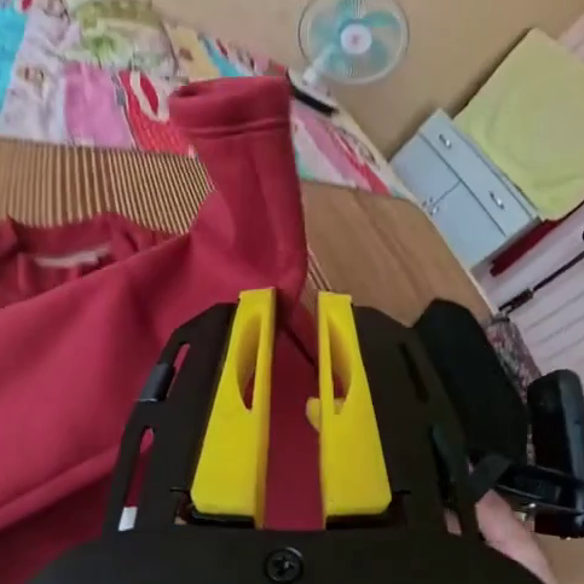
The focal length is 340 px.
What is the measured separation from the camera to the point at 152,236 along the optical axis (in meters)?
0.338

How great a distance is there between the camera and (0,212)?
26.3 cm

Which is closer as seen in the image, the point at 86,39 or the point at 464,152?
the point at 86,39

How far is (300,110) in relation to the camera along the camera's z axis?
91.1 cm

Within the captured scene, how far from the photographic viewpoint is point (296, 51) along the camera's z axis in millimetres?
1097

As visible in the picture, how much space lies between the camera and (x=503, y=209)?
4.808 ft

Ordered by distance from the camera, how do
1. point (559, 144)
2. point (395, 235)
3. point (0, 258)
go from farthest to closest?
1. point (559, 144)
2. point (395, 235)
3. point (0, 258)

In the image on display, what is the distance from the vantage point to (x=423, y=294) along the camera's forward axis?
66.1cm

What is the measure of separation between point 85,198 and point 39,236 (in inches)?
3.48

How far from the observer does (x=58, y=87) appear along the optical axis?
424mm

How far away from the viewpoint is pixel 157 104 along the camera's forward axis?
539 millimetres

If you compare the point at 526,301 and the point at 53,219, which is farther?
the point at 526,301

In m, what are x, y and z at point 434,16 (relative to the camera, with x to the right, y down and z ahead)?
(0.618, -1.219, 1.132)

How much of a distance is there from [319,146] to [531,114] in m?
1.467

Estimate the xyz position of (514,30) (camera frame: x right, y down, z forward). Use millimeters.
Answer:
(1216, -1456, 1306)

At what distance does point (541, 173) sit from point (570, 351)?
1.058 m

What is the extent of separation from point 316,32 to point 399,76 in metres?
0.753

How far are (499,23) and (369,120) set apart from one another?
92.9 cm

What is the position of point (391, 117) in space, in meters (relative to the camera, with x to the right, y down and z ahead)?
(0.524, -0.931, 1.640)

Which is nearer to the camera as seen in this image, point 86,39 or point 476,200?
point 86,39

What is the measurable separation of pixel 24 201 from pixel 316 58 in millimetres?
981

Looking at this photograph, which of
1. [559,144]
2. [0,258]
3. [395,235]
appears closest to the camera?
[0,258]

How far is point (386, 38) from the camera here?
2.779 feet
